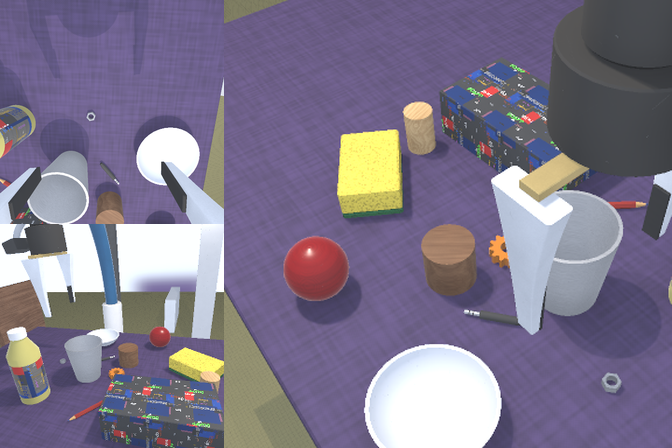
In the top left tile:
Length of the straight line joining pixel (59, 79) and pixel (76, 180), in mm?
152
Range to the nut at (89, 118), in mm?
271
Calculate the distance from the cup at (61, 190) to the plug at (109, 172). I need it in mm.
82
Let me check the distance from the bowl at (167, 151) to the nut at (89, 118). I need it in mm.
145
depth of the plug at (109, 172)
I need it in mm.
290
